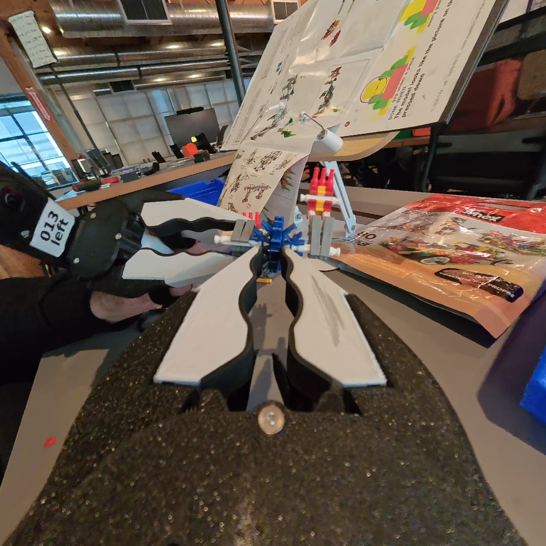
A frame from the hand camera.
**How far back from point (469, 44) is the printed toy bag seen at (443, 251) along the optical axis (centimetres)?**
The printed toy bag seen at (443, 251) is farther from the camera than point (469, 44) by 12.8cm.

**What's the depth to point (121, 376) (centimetres)?**
The z-distance from the camera to point (121, 376) is 6.4cm.

**Estimate how far from the lens point (523, 29) is. Measure in centimetres.**
Looking through the camera, point (523, 29) is about 92.2cm away.

**Where along the depth axis is point (460, 403), counting from the camera (centimetres)?**
Point (460, 403) lies at roughly 16.9cm from the camera.

**In this photo, does point (108, 188) lie less than 47cm from the point the shot was taken from? (Y/N)**
N

**From where this photo was taken, how far away is point (469, 73) (centimetres)?**
Relative to the camera, point (469, 73) sits at a depth of 18.5cm.

